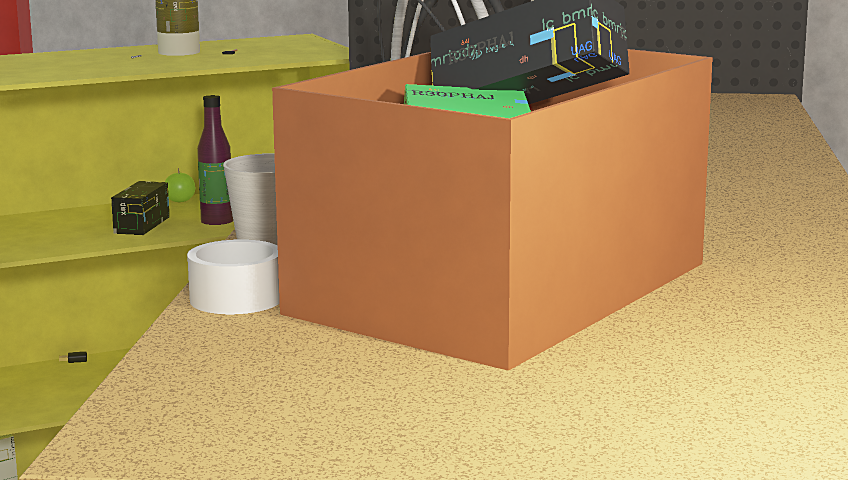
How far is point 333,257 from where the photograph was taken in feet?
4.53

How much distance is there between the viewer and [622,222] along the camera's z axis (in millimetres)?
1423

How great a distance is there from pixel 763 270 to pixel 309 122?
1.707 ft

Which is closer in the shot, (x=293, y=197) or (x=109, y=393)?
(x=109, y=393)

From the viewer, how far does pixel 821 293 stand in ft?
4.89

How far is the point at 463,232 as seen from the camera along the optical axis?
4.223 feet

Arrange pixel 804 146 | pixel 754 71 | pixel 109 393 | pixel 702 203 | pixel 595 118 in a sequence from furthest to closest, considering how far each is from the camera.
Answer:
pixel 754 71
pixel 804 146
pixel 702 203
pixel 595 118
pixel 109 393

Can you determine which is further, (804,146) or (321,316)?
(804,146)

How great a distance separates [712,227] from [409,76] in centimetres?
42.1

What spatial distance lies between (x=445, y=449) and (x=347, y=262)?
0.29 m

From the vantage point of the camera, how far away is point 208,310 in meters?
1.45

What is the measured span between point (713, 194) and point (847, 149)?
118.99 inches

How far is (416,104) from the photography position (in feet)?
4.70

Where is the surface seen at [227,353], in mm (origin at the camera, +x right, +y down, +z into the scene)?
(-175, 101, 1338)

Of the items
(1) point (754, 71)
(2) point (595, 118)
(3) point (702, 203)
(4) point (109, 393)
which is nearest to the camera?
(4) point (109, 393)

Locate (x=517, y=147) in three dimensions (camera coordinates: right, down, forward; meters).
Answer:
(0.078, -0.077, 1.247)

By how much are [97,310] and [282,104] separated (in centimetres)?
165.4

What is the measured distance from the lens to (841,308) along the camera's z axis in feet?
4.75

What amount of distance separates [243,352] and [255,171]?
13.68 inches

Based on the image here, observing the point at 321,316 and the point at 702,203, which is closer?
the point at 321,316

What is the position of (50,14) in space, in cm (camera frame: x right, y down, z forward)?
(-140.7, -84.9, 565.2)

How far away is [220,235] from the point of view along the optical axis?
2665 millimetres

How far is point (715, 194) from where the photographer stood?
1.87 m
